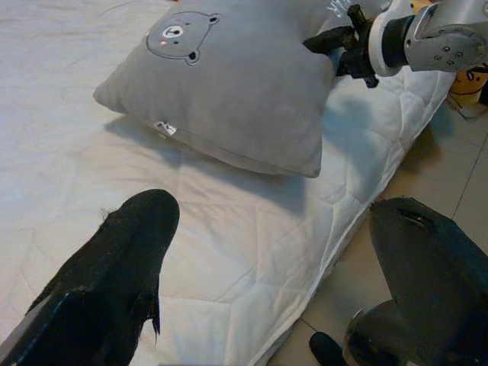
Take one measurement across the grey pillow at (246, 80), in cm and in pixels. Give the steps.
Physical size ≈ 23.4 cm
Edge pixels: (123, 63), (327, 91)
Size in pixels = sqrt((327 - 123)^2 + (91 - 63)^2) = 206 px
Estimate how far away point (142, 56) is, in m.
0.344
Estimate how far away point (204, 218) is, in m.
0.350
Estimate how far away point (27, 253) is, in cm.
31.1
